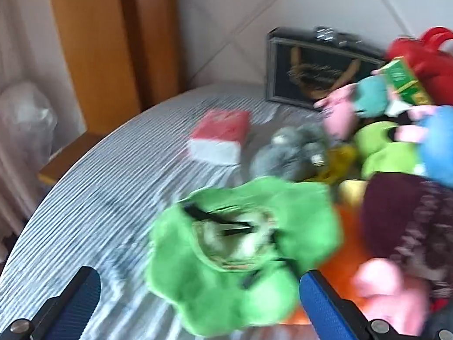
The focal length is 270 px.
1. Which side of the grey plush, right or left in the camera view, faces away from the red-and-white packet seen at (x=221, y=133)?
right
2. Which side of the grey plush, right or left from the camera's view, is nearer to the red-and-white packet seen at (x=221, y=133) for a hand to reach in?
left
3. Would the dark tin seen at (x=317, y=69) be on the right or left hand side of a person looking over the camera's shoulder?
right
